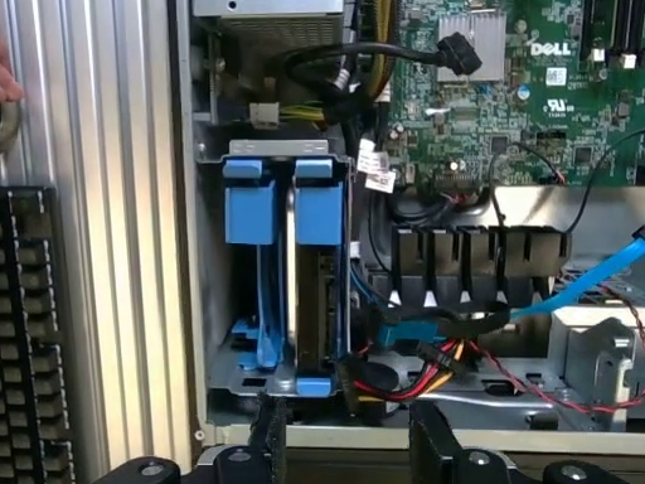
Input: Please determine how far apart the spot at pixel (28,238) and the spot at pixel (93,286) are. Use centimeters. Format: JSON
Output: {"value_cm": 6.3}
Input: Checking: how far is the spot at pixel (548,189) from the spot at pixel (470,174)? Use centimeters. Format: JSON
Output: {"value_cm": 6.6}
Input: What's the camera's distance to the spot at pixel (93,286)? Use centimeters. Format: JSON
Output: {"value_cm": 40.4}
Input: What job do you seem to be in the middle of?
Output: I seem to be working inside an open desktop computer, perhaps fitting or removing a part.
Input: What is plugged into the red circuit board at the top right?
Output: The circuit board at the top right is green, not red.
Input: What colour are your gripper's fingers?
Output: My gripper's fingers are black.
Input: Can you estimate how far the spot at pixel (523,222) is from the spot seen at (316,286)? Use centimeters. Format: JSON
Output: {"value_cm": 21.2}
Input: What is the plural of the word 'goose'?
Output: Geese
